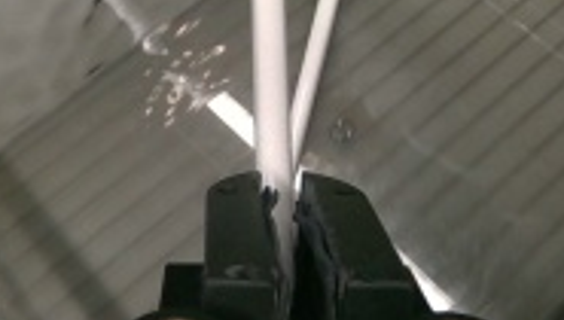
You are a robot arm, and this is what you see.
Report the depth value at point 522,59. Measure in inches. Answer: approx. 9.2 inches
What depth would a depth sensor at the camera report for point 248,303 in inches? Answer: approx. 2.9 inches
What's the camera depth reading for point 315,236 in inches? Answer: approx. 3.6 inches
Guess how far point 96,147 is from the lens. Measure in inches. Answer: approx. 8.7 inches
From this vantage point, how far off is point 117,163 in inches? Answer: approx. 8.6 inches
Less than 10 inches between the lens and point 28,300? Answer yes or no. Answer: yes
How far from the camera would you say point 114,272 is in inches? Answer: approx. 8.1 inches
